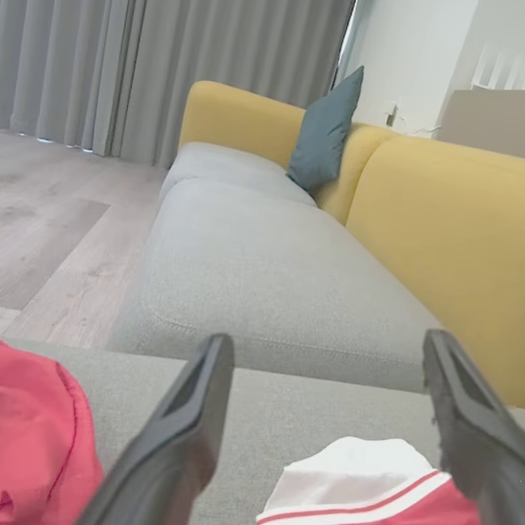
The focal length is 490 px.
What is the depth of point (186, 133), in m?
2.759
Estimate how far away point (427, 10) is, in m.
2.189
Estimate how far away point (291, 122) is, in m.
2.695
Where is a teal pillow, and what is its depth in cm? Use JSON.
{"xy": [326, 122], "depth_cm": 192.2}
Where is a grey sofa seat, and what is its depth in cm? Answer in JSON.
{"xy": [256, 271], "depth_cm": 79.9}
